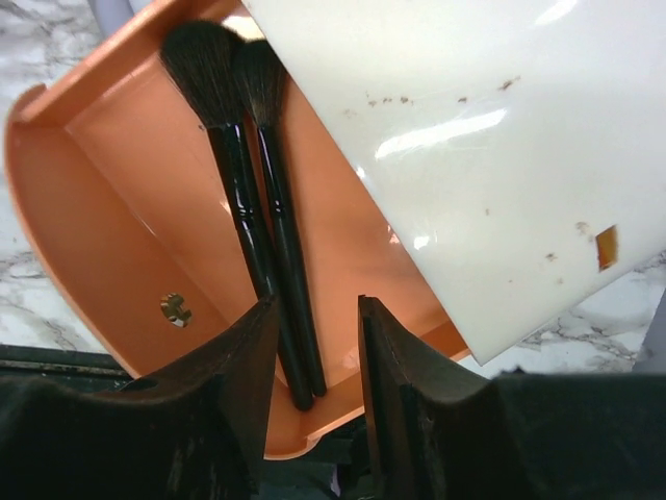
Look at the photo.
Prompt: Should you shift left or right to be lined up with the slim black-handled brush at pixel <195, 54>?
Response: Left

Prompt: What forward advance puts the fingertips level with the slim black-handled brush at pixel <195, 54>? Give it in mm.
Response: 75 millimeters

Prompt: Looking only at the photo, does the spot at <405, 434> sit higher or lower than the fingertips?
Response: Lower

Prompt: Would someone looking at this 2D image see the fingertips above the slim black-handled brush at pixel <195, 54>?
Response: No

